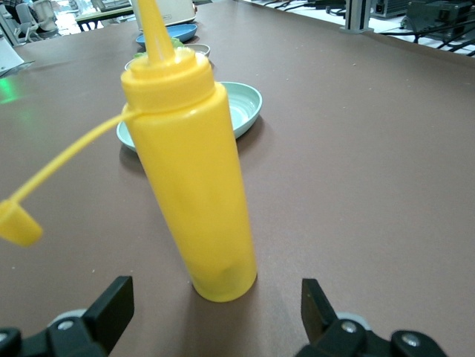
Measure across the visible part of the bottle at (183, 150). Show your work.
Actual size ≈ 4.3 cm
Edge pixels: (143, 166), (232, 131)
Apparent size = √((232 - 143)² + (166 - 131)²) = 96 px
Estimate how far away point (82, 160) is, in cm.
38.4
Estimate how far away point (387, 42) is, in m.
0.578
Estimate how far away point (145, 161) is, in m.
0.126
